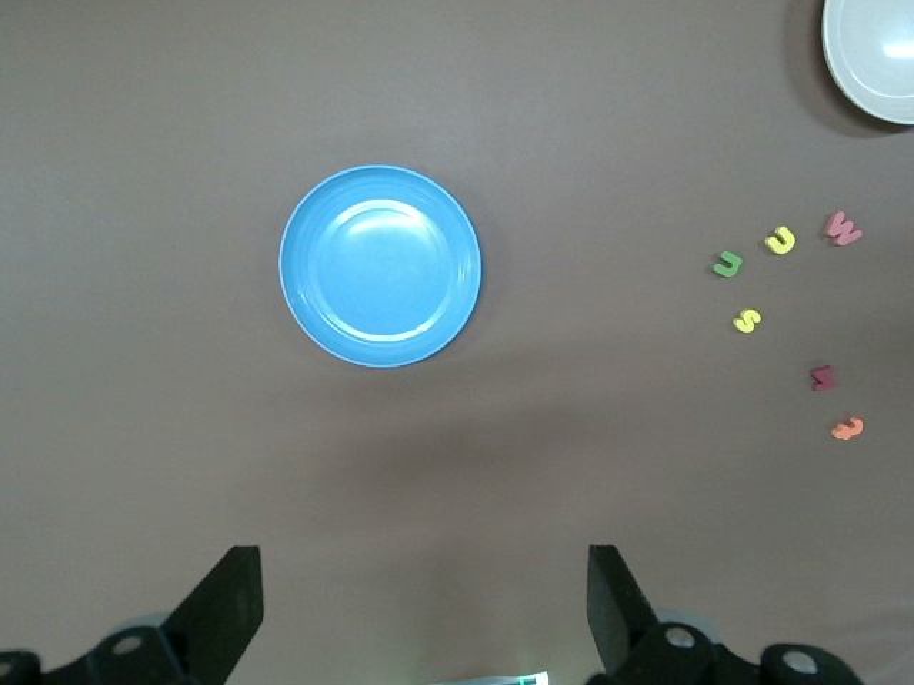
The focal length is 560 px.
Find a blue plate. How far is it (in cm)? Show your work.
Position in the image: (379, 250)
Endpoints: (279, 266), (480, 266)
Apparent size = 480 − 279 = 201 px
True size ≈ 19.8 cm
Depth = focal length × true size ÷ apparent size = 560 × 19.8 ÷ 201 = 55.2 cm
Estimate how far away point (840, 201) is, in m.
0.560
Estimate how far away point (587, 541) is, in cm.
63.3
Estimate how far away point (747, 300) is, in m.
0.579
